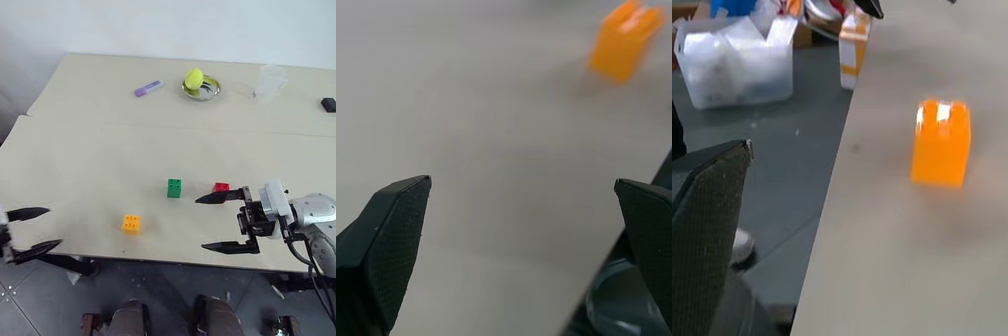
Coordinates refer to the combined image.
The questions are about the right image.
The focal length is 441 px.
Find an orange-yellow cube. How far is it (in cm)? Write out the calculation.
Location: (940, 142)
Edges: (937, 186), (947, 102)
Size in the image = sqrt((947 - 937)^2 + (186 - 102)^2) = 85 px
Real size: about 5.1 cm
Distance = focal length * real size / size in the image = 441 * 5.1 / 85 = 26.5 cm
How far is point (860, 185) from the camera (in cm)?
26.6
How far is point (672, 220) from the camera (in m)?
0.064
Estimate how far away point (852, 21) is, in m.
1.442
